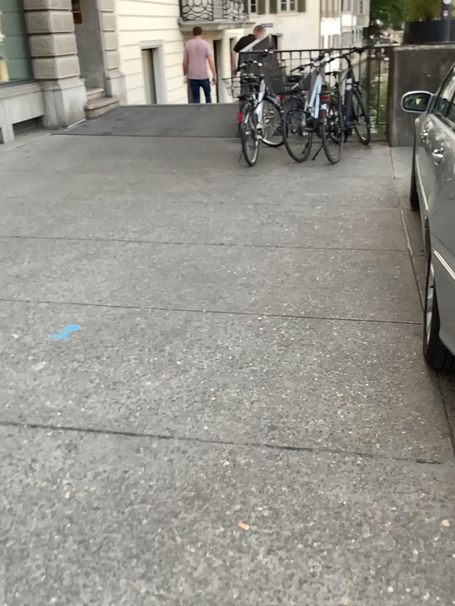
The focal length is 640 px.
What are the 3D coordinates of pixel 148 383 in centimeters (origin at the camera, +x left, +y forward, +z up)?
(34, 278, -35)

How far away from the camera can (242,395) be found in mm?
2661

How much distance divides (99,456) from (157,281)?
66.2 inches

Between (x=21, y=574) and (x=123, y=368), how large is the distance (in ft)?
3.80

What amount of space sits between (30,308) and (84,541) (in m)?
1.83

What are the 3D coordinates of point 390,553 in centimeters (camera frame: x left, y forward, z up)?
(-47, 187, -72)

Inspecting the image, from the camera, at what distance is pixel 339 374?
2.80m

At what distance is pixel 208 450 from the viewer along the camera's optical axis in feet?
7.65

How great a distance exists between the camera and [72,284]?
151 inches

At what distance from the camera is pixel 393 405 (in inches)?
101

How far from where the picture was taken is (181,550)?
1.91 metres

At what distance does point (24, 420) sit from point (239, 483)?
0.93m

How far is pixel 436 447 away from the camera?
2.31 metres

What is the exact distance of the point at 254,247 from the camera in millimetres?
4353

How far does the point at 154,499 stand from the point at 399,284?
217 cm

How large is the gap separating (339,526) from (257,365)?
1.02 metres

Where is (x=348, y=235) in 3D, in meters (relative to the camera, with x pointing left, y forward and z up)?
(-0.86, 4.55, 0.48)

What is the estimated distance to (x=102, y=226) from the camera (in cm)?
484
